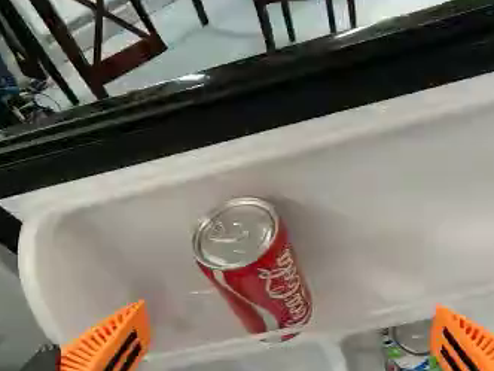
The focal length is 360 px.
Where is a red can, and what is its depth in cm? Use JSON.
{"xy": [246, 257], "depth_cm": 19.8}
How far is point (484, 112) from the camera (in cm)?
20.2
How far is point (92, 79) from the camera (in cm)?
163.4
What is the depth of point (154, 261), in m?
0.266
